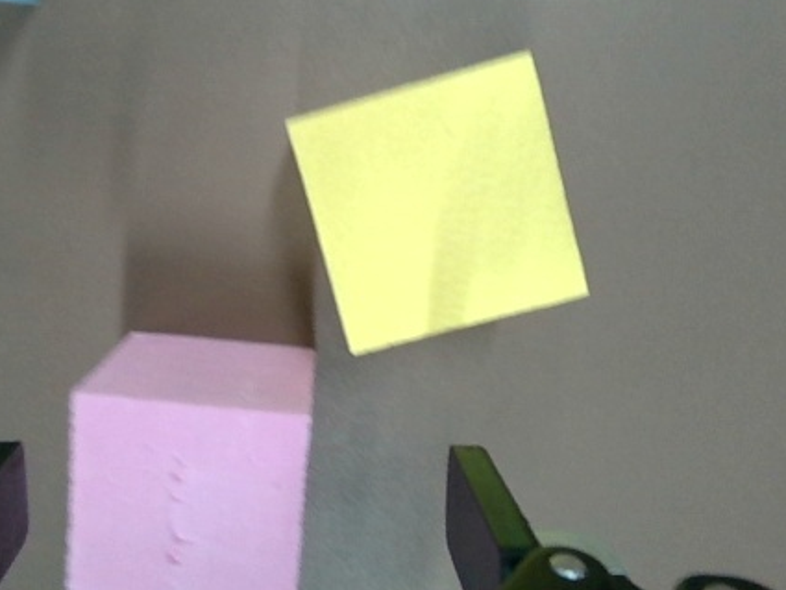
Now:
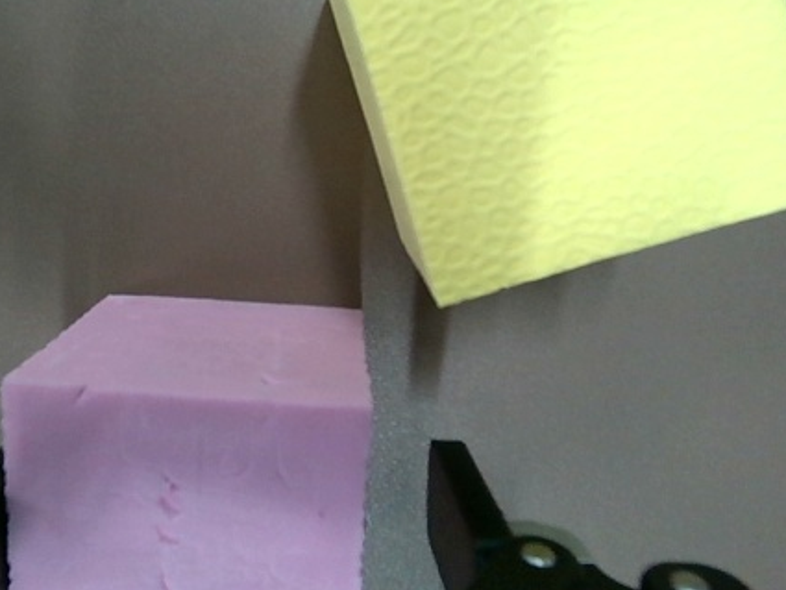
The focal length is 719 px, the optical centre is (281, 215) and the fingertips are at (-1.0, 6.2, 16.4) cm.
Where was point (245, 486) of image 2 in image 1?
[228, 466]
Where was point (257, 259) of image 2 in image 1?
[241, 309]
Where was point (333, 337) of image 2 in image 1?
[292, 368]
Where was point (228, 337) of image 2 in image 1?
[219, 366]
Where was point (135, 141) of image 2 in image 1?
[158, 223]
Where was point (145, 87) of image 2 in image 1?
[166, 187]
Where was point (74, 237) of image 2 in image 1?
[111, 288]
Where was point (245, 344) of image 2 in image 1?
[230, 373]
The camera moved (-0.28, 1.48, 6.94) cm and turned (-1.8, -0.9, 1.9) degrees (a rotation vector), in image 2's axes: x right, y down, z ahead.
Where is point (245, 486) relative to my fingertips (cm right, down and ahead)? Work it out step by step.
In image 1: (228, 466)
Lens distortion: small
Without the rotation = (228, 466) rotated by (1.8, 0.9, -1.9) degrees = (248, 442)
Parallax in y = 442 − 486 = -44 px
Pixels from centre = 442 − 215 = 227 px
Depth = (focal length × move down − pixels from centre × move ahead) ÷ parallax = (719 × 1.48 − 227 × 6.94) ÷ (-44) = (1064.12 − 1575.38) ÷ (-44) = -511.26 ÷ (-44) = 11.6 cm
Right of the camera = (x − centre x) × depth ÷ focal length = (245 − 281) × 11.6 ÷ 719 = -0.6 cm
Down from the camera = (y − centre y) × depth ÷ focal length = (486 − 215) × 11.6 ÷ 719 = 4.4 cm
Offset = (right, down, depth) − fingertips = (-0.6, 4.4, 11.6) − (-1.0, 6.2, 16.4) = (0.4, -1.8, -4.8) cm
Between the fingers? no
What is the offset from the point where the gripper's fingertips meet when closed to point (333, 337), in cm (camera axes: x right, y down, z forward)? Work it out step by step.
In image 1: (292, 368)
Lens distortion: small
Without the rotation = (292, 368) rotated by (1.8, 0.9, -1.9) degrees = (308, 344)
Parallax in x = 308 − 333 = -25 px
Pixels from centre = 308 − 281 = 27 px
Depth = (focal length × move right − pixels from centre × move ahead) ÷ parallax = (719 × (-0.28) − 27 × 6.94) ÷ (-25) = (-201.32 − 187.38) ÷ (-25) = -388.7 ÷ (-25) = 15.5 cm
Right of the camera = (x − centre x) × depth ÷ focal length = (333 − 281) × 15.5 ÷ 719 = 1.1 cm
Down from the camera = (y − centre y) × depth ÷ focal length = (337 − 215) × 15.5 ÷ 719 = 2.6 cm
Offset = (right, down, depth) − fingertips = (1.1, 2.6, 15.5) − (-1.0, 6.2, 16.4) = (2.1, -3.6, -0.9) cm
Between the fingers? no
